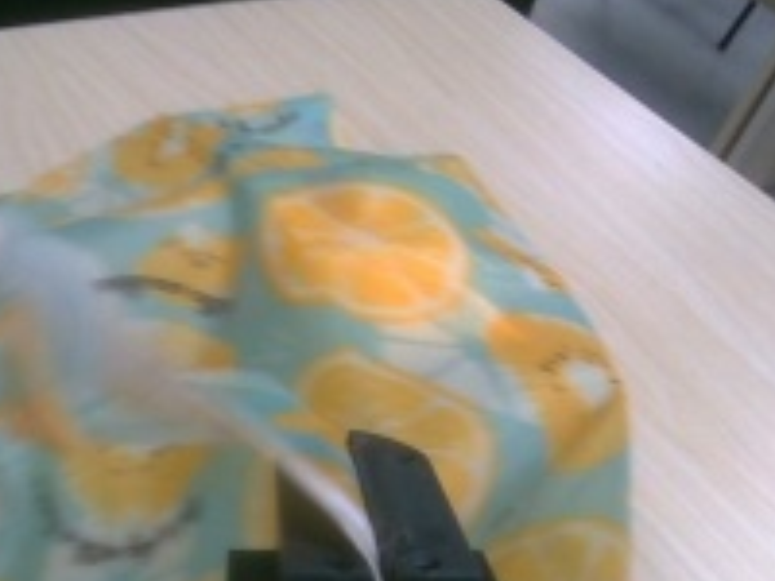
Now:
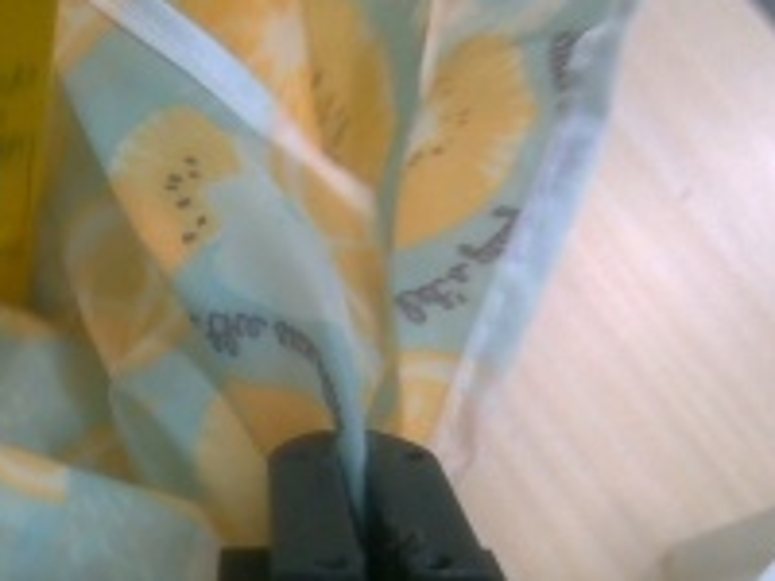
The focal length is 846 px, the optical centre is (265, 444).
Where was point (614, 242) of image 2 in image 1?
out of view
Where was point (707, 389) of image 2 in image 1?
out of view
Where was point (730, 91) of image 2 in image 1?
out of view
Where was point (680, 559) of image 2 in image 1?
out of view
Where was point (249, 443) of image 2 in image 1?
out of view
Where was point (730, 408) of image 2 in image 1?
out of view
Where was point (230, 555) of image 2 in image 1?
on the gripper
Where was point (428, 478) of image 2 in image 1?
on the gripper
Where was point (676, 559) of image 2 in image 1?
out of view
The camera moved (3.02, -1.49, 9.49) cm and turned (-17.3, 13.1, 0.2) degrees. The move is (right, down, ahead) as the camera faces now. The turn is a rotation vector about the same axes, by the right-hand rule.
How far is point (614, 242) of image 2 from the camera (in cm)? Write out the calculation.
Match in image 1: out of view, so can't triangulate
Depth ≈ 24.5 cm
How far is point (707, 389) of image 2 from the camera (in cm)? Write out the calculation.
Match in image 1: out of view, so can't triangulate
Depth ≈ 23.6 cm
